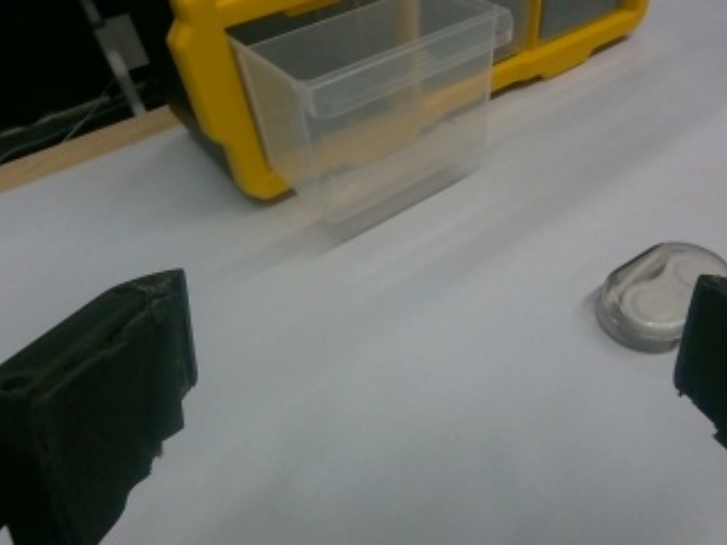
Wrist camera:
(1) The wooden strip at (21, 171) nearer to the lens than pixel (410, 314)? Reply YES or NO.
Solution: NO
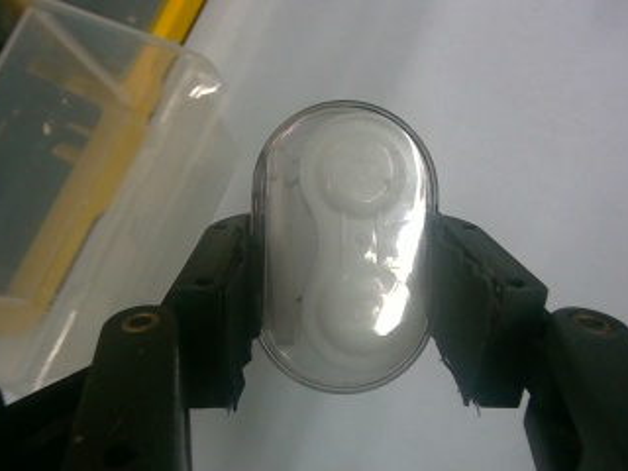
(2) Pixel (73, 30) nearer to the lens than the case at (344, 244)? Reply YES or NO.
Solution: NO
